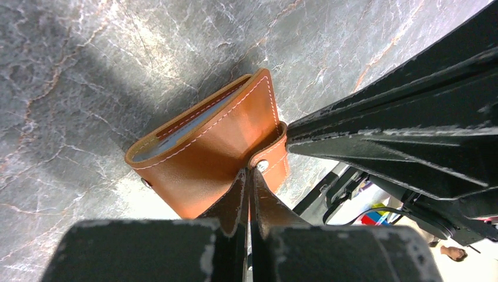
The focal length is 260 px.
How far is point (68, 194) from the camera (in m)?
0.10
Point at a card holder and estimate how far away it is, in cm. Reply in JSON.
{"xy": [225, 136], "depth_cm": 12.4}
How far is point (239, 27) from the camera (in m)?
0.12
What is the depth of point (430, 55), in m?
0.09
